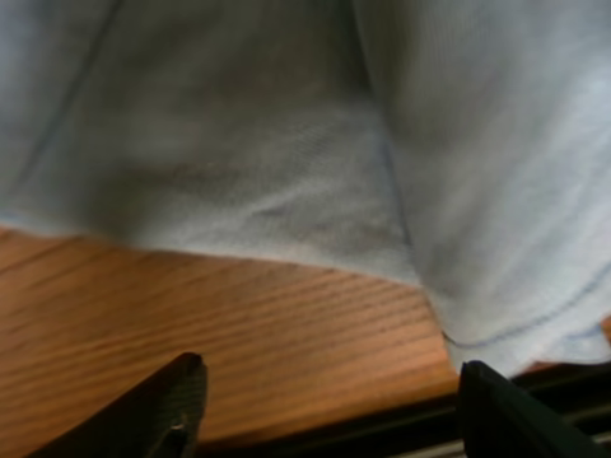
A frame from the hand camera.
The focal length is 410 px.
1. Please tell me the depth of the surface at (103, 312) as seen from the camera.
4.7 in.
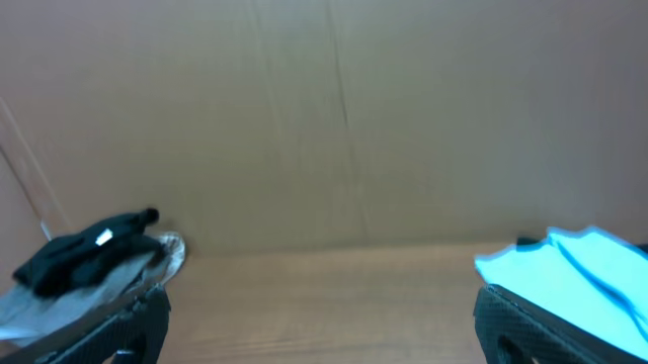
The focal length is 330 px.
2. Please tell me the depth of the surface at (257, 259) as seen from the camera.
29.9 in.
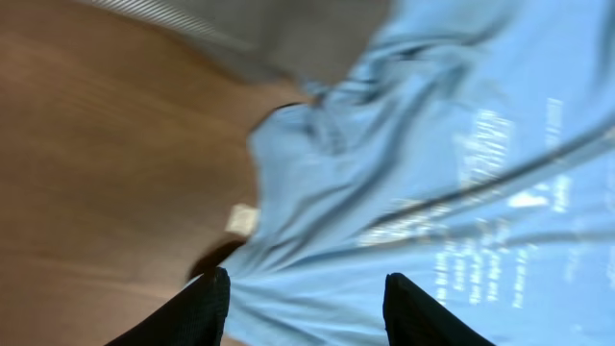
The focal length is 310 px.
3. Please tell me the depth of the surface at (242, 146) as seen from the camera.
10.7 in.
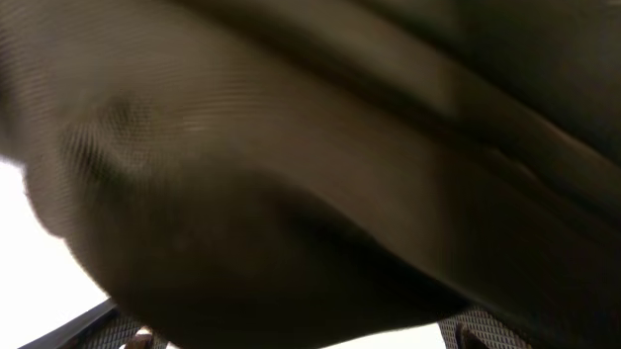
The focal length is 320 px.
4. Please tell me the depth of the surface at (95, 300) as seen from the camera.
6.7 in.
